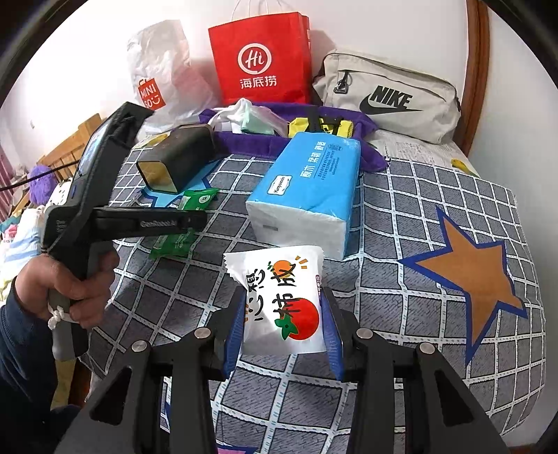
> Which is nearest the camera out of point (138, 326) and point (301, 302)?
point (301, 302)
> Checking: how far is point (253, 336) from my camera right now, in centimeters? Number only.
10.6
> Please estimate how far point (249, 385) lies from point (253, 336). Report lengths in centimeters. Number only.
5.8
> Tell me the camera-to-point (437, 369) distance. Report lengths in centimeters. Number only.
4.9
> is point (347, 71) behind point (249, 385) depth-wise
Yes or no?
yes
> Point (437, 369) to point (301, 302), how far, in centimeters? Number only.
7.5
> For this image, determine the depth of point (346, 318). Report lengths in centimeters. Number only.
8.7
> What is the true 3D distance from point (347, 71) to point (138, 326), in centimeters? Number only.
57.7
